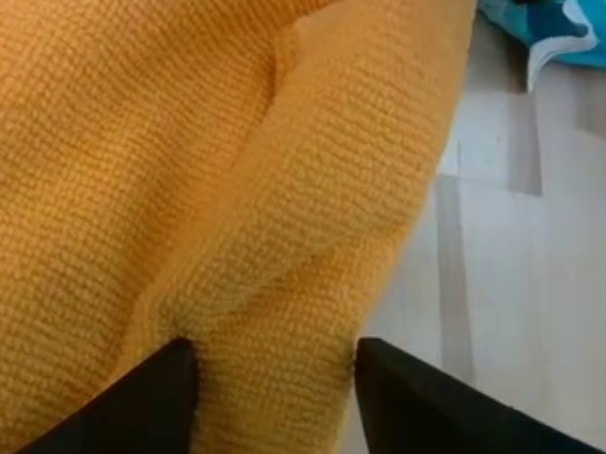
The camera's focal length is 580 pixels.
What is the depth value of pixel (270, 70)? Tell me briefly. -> The photo places pixel (270, 70) at a depth of 14.1 cm.
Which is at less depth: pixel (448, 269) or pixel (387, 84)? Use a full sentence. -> Checking pixel (448, 269) against pixel (387, 84), the one with less depth is pixel (387, 84).
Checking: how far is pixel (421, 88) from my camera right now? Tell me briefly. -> The distance between the lens and pixel (421, 88) is 12.1 cm.
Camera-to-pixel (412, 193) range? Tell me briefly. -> Looking through the camera, pixel (412, 193) is about 12.2 cm away.
